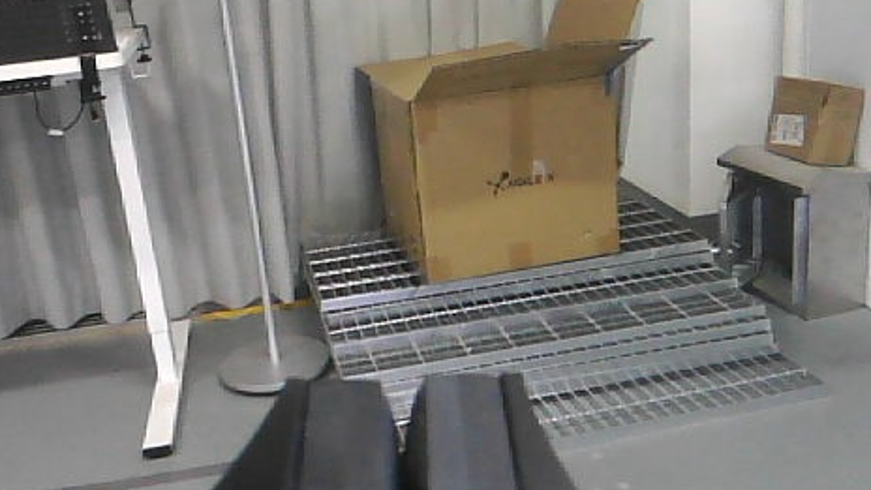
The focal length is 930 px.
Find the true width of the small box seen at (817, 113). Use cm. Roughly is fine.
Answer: Approximately 22 cm
